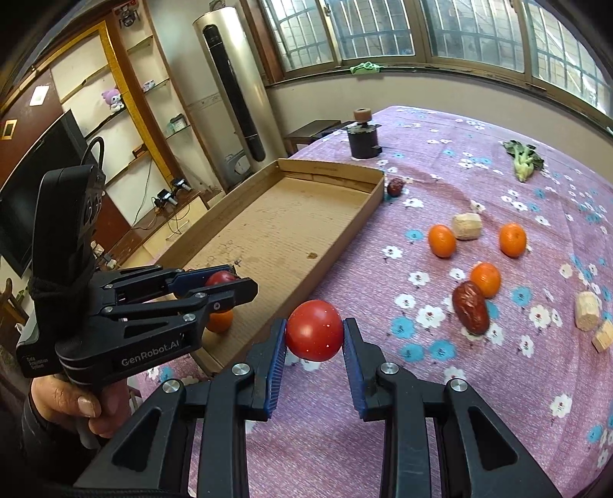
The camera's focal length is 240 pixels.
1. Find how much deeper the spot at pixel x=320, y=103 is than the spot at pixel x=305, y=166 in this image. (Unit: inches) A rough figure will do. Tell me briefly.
45 inches.
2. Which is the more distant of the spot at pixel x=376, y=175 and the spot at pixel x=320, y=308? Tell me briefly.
The spot at pixel x=376, y=175 is further.
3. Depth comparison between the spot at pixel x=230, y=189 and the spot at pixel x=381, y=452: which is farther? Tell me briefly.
It would be the spot at pixel x=230, y=189.
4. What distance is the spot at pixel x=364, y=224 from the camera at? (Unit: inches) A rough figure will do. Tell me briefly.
Roughly 11 inches.
